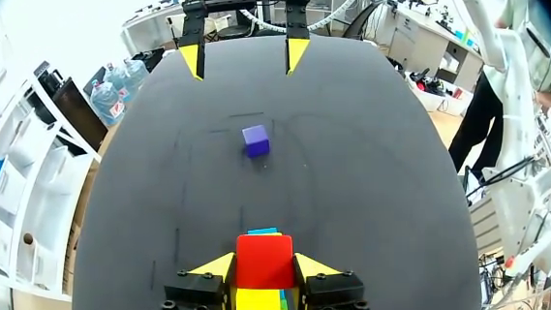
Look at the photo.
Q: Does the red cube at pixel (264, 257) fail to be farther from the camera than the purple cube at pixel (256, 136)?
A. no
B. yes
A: B
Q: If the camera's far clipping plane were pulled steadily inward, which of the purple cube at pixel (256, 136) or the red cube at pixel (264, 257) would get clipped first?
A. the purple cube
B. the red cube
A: A
